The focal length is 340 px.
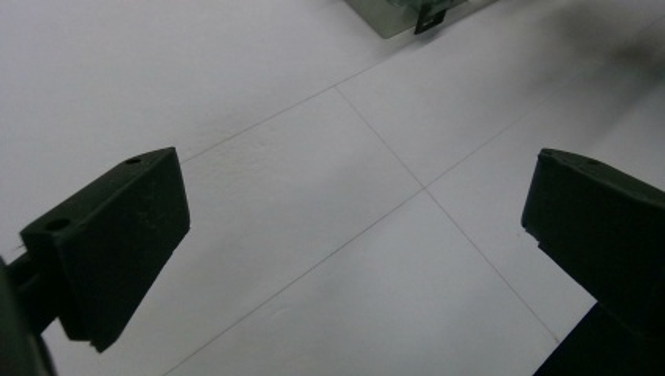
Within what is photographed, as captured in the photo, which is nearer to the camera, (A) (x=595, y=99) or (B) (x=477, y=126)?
(B) (x=477, y=126)

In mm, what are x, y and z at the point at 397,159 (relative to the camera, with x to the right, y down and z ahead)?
(41, -18, 214)

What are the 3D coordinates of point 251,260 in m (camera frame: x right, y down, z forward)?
(-0.042, 0.038, 0.177)

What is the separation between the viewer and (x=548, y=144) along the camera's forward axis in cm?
23.2

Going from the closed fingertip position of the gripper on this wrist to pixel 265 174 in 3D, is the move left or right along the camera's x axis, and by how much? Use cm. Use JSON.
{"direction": "left", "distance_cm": 4.4}

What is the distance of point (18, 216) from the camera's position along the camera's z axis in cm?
17.2

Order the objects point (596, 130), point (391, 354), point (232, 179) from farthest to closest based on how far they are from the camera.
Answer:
point (596, 130) → point (232, 179) → point (391, 354)

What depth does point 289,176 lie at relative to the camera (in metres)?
0.201

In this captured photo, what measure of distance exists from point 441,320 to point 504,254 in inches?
2.19

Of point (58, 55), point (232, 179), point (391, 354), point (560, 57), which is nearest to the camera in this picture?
point (391, 354)

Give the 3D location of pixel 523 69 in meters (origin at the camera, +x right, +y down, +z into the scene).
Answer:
(0.146, -0.091, 0.260)

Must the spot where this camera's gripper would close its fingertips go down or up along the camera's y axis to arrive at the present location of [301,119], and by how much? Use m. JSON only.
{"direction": "up", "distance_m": 0.039}

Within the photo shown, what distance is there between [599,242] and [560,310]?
14.2 cm

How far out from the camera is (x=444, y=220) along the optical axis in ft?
0.655

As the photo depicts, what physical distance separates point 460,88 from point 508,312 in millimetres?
152

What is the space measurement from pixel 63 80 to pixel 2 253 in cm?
10.9

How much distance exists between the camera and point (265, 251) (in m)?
0.180

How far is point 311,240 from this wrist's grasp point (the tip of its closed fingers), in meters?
0.086

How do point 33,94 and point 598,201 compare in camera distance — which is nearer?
point 598,201

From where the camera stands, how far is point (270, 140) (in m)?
0.209

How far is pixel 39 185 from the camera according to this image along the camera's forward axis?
18.1 cm

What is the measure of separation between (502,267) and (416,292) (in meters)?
0.054

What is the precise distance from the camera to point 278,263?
0.178 m

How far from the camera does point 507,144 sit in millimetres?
228

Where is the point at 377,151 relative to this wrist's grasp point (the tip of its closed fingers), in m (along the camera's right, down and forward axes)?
(0.023, -0.019, 0.107)

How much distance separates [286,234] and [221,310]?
0.162ft

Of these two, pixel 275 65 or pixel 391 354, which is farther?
pixel 275 65
